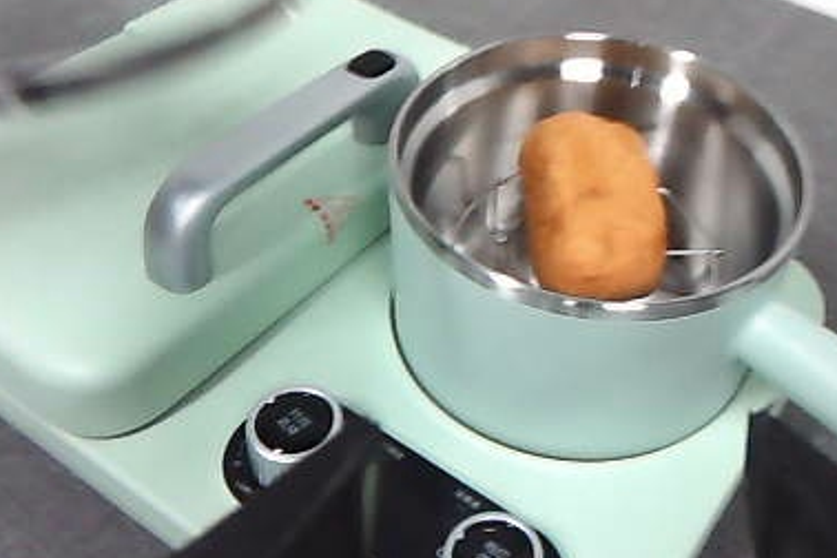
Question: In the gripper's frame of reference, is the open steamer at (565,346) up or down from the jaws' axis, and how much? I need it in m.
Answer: Down by 0.091 meters

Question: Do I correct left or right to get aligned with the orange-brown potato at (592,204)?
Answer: Right

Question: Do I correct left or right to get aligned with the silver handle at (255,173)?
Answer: Left

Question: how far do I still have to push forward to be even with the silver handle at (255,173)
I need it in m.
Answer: 0.243 meters

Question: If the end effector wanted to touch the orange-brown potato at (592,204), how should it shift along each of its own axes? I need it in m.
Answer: Right by 0.011 meters, down by 0.056 meters and forward by 0.230 meters

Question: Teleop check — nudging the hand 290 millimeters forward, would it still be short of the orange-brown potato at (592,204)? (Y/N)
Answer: N

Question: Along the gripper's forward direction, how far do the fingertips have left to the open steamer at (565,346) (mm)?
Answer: 189 millimeters

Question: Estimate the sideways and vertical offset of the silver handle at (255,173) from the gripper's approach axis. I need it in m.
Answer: Left by 0.112 meters and down by 0.049 meters

